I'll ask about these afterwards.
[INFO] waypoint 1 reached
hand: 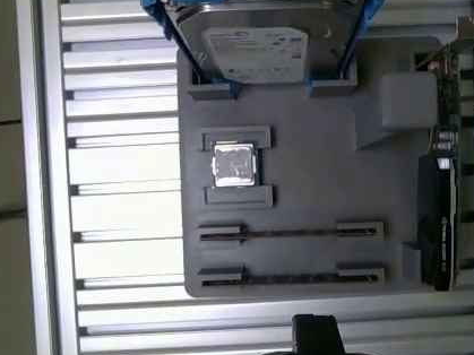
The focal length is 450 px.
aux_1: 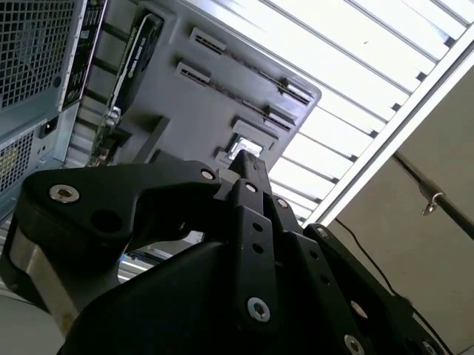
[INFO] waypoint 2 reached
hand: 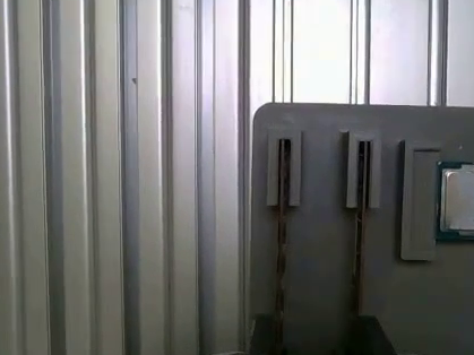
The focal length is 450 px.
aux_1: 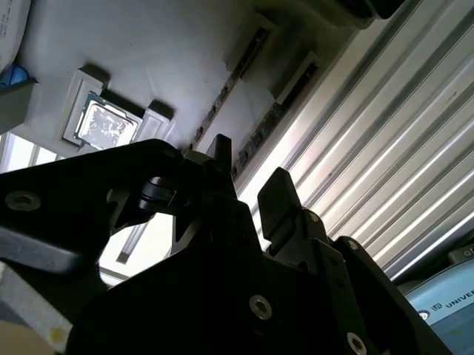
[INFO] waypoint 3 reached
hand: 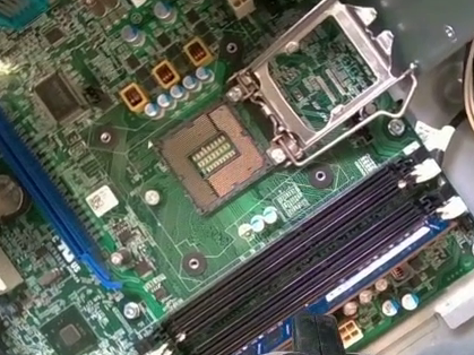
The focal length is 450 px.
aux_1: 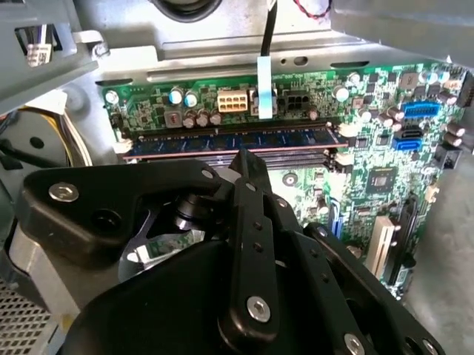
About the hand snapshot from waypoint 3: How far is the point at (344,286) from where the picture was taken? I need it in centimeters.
Around 18.9 centimeters.
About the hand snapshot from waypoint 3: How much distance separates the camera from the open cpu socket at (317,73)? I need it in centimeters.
Around 21.4 centimeters.
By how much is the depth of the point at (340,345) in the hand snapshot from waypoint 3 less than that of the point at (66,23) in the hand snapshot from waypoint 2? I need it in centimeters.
10.9 centimeters.
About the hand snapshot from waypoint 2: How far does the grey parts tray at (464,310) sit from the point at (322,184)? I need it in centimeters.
Around 9.6 centimeters.
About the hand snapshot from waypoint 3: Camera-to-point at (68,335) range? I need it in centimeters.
Around 22.8 centimeters.
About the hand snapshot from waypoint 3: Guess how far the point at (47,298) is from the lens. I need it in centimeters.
Around 23.0 centimeters.
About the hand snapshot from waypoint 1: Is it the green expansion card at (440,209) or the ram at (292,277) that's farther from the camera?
The ram.
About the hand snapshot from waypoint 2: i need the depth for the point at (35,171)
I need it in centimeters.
Around 24.4 centimeters.
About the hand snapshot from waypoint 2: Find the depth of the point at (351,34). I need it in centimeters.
Around 22.3 centimeters.
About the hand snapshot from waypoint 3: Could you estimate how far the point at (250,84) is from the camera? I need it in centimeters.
Around 21.4 centimeters.
